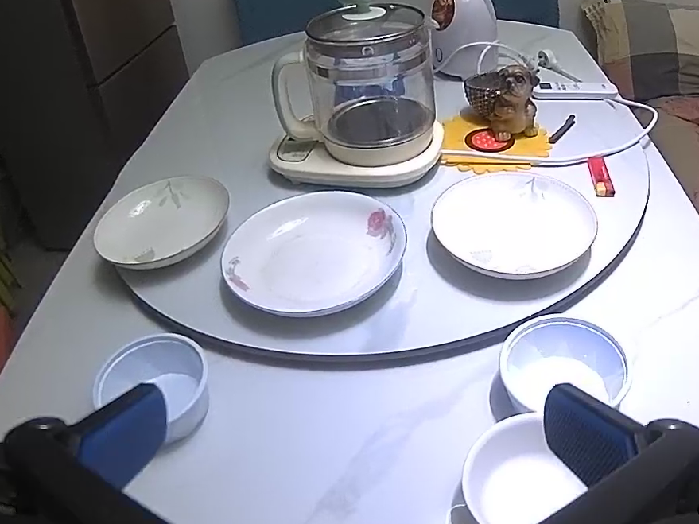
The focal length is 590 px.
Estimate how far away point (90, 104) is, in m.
1.671
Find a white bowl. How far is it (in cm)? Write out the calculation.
Pixel: (317, 253)
Edge pixels: (222, 274), (405, 234)
Size in the image = √((405 - 222)² + (274 - 234)²) = 187 px
Real size ≈ 20.3 cm
Depth = focal length · real size / size in the image = 590 · 20.3 / 187 = 64.0 cm
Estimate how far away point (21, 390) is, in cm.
59.2
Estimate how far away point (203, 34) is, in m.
2.085
